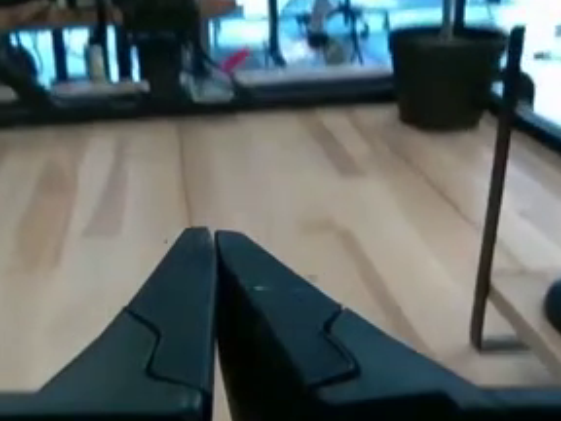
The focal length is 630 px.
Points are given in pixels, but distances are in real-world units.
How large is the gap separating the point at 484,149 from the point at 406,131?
0.082m

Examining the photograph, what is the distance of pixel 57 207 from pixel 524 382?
1.206ft

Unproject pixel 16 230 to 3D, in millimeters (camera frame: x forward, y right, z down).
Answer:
(492, -214, 18)

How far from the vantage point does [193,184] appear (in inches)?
22.66

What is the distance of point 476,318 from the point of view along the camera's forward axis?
1.252 ft

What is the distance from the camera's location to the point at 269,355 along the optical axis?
74mm

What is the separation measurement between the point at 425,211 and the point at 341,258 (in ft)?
0.337

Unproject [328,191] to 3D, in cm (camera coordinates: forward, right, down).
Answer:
(56.7, 3.9, -1.7)

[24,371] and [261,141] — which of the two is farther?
[261,141]

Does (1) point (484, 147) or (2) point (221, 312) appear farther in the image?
(1) point (484, 147)

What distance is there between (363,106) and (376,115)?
3.5 centimetres

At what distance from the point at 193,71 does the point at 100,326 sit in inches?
17.33

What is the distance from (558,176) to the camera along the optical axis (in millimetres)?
603

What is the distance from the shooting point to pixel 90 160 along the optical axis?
62.6 centimetres

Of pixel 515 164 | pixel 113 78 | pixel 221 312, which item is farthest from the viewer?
pixel 113 78

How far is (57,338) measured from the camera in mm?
375

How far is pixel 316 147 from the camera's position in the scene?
663 mm

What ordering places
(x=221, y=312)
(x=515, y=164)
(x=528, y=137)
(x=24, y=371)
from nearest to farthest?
(x=221, y=312), (x=24, y=371), (x=515, y=164), (x=528, y=137)

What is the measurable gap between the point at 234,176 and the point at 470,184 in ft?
0.669

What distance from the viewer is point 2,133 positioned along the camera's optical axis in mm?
698

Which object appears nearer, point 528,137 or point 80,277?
point 80,277

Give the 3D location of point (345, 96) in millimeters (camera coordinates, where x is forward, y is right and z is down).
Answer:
(781, 76, -138)

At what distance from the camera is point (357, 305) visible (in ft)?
1.378
